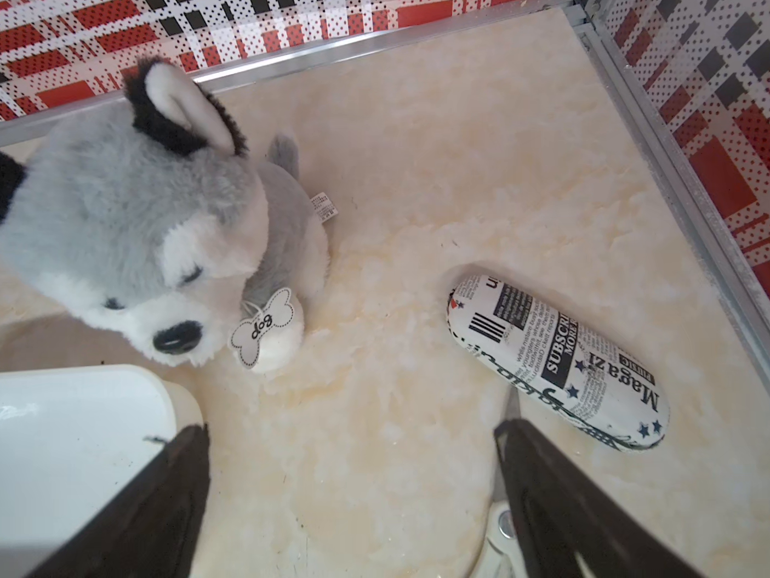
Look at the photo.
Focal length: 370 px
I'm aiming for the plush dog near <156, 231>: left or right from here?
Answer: left
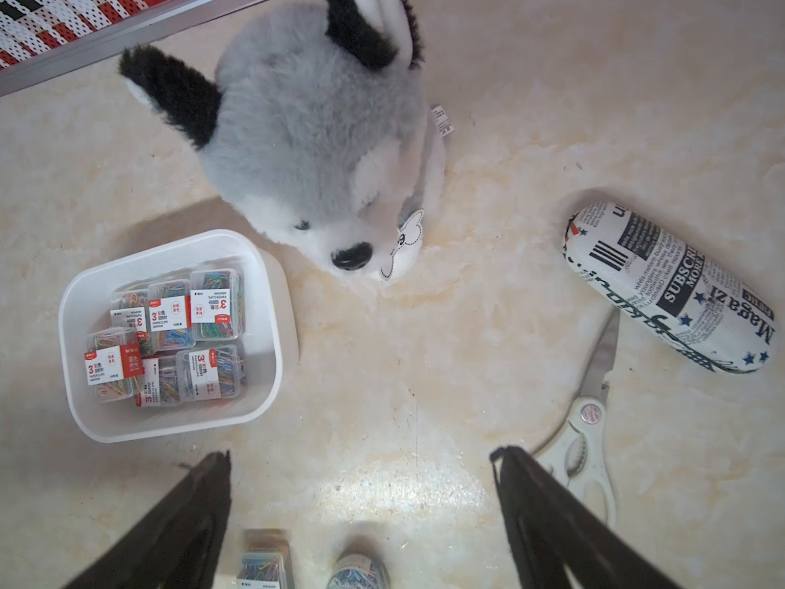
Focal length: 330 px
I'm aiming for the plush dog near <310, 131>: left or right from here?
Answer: left
